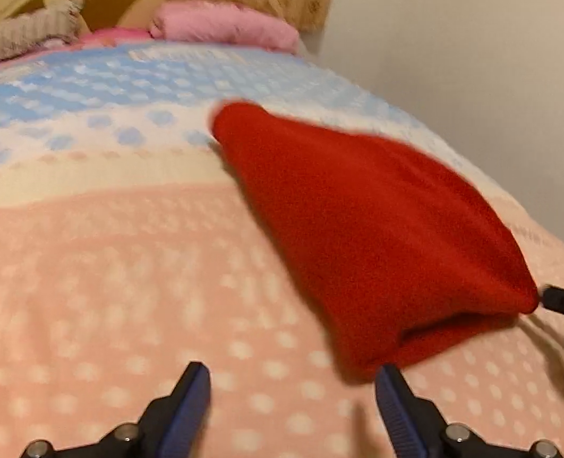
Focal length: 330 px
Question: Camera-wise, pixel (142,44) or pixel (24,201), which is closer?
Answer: I'd say pixel (24,201).

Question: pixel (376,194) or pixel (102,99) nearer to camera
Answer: Pixel (376,194) is in front.

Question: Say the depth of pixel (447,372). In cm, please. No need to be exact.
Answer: Depth: 16 cm.

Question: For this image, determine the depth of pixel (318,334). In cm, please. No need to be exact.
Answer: About 17 cm from the camera.

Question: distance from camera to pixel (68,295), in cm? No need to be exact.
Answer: 15 cm, roughly.

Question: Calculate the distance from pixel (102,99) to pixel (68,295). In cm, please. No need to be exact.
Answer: 40 cm

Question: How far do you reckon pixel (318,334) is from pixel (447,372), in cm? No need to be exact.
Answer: My estimate is 8 cm.

